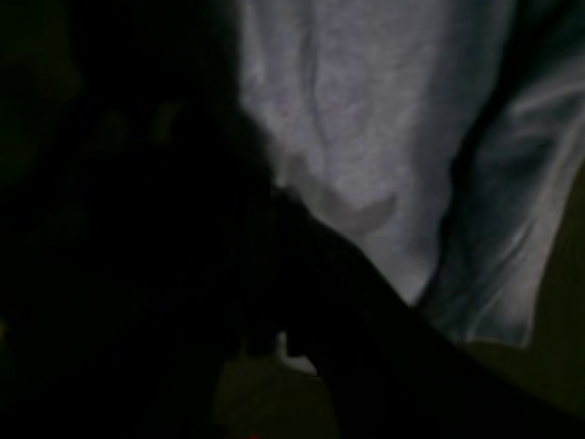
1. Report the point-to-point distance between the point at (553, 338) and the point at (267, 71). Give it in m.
0.383m
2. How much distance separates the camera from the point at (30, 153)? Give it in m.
0.109m
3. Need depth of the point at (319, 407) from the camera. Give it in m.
0.245m
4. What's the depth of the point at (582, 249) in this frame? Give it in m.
0.316m
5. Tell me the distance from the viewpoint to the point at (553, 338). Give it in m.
0.369m
